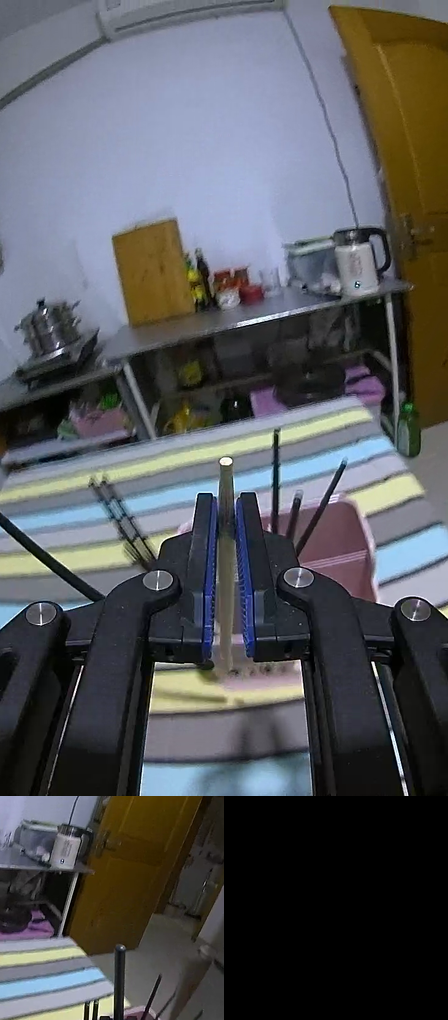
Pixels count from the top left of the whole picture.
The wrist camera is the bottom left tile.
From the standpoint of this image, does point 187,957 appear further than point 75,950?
Yes

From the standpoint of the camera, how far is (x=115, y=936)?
2125 millimetres

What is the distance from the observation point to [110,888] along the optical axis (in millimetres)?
1820

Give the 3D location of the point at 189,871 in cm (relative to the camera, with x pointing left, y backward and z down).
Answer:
(-118.8, -381.3, -59.7)

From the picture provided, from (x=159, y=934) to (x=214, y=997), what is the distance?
1.844m

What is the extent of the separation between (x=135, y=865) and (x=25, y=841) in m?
0.802

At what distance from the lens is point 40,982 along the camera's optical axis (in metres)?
0.536

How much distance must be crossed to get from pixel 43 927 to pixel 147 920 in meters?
1.077

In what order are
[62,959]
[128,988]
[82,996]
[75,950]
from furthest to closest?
[128,988]
[75,950]
[62,959]
[82,996]

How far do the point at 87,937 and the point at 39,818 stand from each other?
93.9cm

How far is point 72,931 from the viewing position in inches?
70.04

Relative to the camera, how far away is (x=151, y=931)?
118.21 inches

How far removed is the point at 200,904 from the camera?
403.0 cm

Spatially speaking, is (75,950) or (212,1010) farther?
(212,1010)

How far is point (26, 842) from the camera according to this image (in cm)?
149.9

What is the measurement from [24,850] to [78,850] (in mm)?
363

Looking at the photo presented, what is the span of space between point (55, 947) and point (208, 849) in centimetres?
371.7

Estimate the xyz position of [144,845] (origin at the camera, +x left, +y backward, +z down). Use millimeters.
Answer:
(-229, -1825, -465)

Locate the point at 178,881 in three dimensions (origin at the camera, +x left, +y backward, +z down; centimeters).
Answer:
(-100.2, -376.9, -41.8)

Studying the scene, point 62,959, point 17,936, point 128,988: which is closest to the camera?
point 62,959

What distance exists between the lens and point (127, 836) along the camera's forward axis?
5.533ft

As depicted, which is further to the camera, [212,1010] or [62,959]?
[212,1010]

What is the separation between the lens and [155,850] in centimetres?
192.0
